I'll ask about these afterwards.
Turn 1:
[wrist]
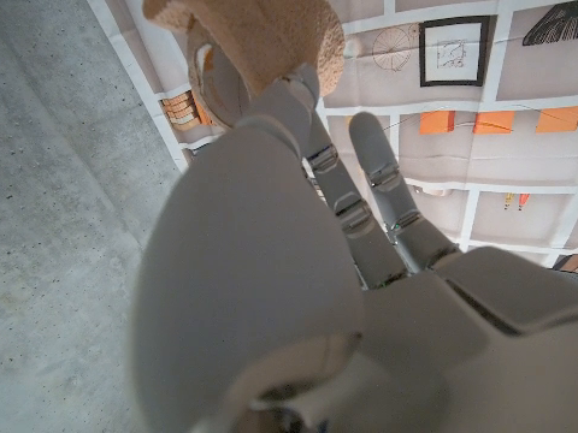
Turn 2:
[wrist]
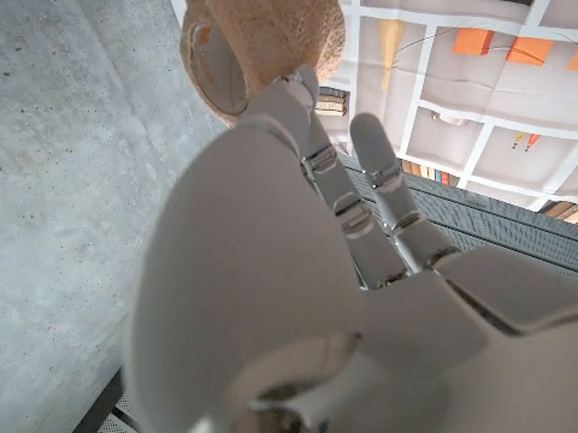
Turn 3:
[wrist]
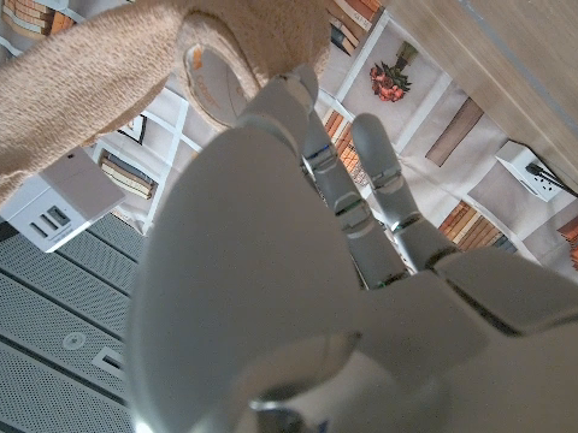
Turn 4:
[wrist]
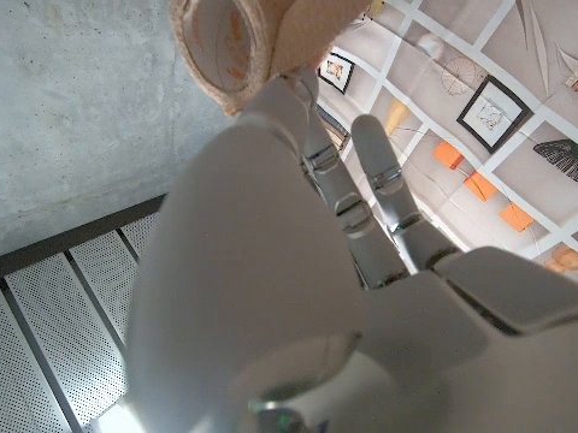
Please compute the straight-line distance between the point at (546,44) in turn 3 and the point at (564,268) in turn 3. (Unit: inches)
26.2 inches
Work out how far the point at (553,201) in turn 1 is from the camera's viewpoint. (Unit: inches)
19.9 inches
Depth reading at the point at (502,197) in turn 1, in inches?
21.4 inches
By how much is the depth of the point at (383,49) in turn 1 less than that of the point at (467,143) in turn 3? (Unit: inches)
5.7 inches
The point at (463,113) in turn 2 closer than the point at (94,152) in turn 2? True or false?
True
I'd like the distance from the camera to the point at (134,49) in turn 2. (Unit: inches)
33.4 inches
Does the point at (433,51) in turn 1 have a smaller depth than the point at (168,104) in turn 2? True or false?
True
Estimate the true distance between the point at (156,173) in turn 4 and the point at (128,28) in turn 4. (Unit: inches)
24.9 inches
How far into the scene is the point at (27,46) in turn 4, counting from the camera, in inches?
29.3 inches
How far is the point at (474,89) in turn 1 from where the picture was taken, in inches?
18.1 inches
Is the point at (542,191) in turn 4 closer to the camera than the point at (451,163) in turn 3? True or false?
True
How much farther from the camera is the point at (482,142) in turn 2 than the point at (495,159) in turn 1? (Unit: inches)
3.9 inches
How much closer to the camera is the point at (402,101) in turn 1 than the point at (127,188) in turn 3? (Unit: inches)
13.4 inches
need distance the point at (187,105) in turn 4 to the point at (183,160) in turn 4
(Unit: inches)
12.0 inches
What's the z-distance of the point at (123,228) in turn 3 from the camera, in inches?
66.6 inches
